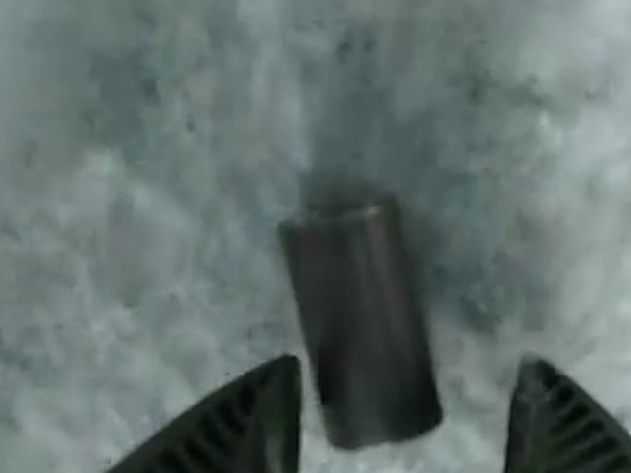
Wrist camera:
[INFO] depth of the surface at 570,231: 0.134 m
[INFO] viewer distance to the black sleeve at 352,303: 0.123 m
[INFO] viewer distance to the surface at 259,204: 0.135 m
